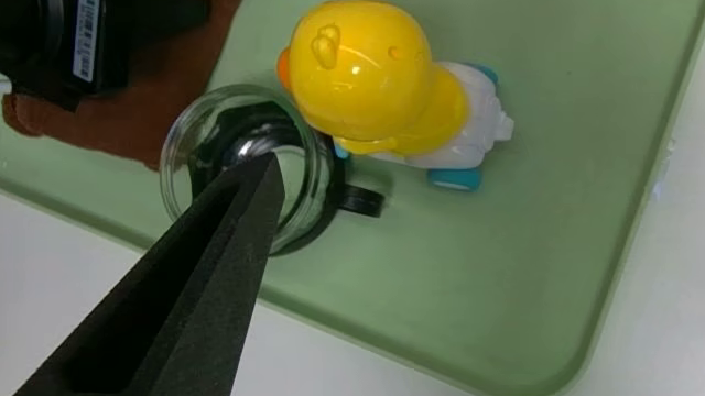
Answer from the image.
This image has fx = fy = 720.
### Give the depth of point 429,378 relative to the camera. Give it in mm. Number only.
337

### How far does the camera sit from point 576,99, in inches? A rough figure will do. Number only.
13

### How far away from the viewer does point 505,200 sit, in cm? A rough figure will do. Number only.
33

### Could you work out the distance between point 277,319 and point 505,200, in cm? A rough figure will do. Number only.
13

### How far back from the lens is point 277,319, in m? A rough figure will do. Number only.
0.37

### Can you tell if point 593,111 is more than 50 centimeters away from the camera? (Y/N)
N

